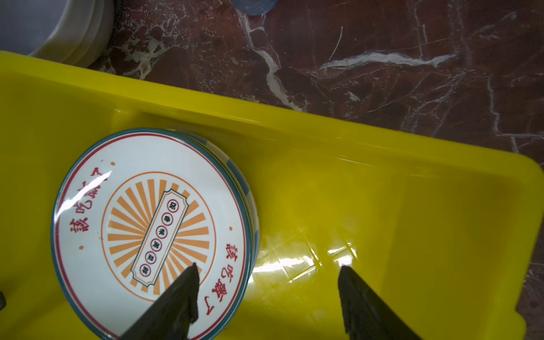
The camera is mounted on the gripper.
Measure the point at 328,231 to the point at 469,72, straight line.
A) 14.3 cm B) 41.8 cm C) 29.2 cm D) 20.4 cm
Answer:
D
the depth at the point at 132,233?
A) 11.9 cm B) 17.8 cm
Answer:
B
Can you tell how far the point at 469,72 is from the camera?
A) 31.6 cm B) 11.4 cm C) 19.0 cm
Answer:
C
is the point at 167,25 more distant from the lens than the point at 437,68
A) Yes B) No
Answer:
A
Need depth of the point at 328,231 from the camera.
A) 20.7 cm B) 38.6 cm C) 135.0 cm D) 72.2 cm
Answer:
A
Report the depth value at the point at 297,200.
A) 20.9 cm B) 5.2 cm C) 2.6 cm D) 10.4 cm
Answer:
A
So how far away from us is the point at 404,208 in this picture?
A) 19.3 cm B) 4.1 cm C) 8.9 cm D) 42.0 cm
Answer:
A
